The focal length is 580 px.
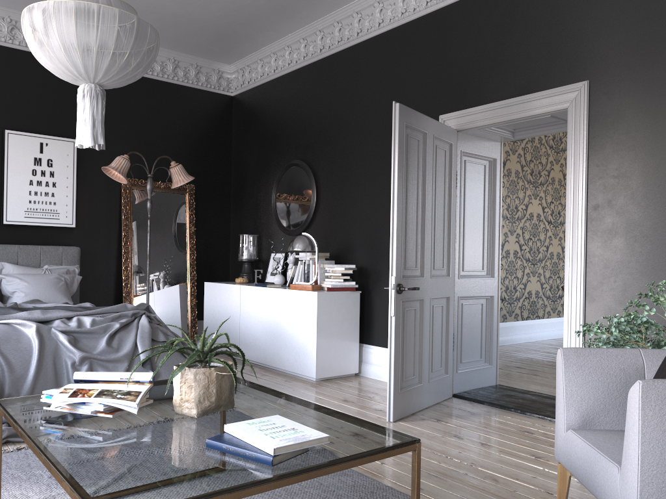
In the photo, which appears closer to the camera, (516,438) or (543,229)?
(516,438)

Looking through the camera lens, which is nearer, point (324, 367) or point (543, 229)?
point (324, 367)

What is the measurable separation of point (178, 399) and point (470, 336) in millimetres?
3645

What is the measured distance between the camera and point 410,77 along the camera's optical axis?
5.56 metres

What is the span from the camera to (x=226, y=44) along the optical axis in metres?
7.31

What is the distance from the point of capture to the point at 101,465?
5.63 ft

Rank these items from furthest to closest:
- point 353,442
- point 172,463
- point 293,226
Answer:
point 293,226
point 353,442
point 172,463

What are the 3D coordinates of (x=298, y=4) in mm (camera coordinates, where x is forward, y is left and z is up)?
(6121, 362, 2728)

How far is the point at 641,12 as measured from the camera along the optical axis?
12.8 ft

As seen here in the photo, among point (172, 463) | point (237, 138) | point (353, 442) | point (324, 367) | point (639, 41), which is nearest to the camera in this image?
point (172, 463)

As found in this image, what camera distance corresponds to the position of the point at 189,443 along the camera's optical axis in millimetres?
1935

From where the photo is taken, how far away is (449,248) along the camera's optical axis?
198 inches

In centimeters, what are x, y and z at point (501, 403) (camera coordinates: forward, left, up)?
(483, -141, -119)

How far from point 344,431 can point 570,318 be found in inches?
108

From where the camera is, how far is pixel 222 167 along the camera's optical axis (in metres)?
8.17

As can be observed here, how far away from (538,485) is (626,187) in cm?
213

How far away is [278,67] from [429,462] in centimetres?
543

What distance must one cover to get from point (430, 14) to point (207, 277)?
455 centimetres

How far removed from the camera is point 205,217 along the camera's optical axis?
802cm

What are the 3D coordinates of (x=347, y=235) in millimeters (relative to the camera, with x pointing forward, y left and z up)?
(6250, -159, 277)

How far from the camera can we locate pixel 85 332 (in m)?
4.46

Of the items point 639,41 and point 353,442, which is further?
point 639,41

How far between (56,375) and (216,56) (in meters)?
5.06
